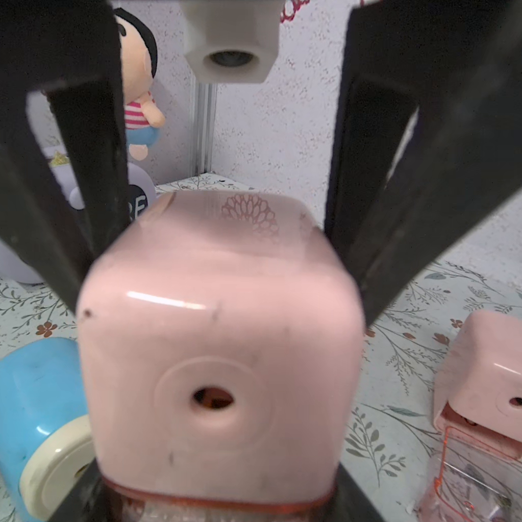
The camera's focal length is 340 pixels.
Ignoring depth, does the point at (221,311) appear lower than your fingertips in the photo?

No.

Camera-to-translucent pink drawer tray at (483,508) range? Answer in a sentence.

In camera coordinates, the translucent pink drawer tray at (483,508) has a depth of 8.5 in.

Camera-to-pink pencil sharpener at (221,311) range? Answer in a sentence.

In camera coordinates, the pink pencil sharpener at (221,311) has a depth of 2.2 in.

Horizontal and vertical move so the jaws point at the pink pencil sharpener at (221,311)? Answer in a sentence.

To point right at the pink pencil sharpener at (221,311), I need to shift 0.0 in right and 2.3 in up.

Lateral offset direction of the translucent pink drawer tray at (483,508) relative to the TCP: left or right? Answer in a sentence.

The lateral correction needed for the translucent pink drawer tray at (483,508) is to the right.

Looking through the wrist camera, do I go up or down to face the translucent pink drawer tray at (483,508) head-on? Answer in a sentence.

Judging by the wrist camera, the tool tip reaches alignment with the translucent pink drawer tray at (483,508) by moving down.

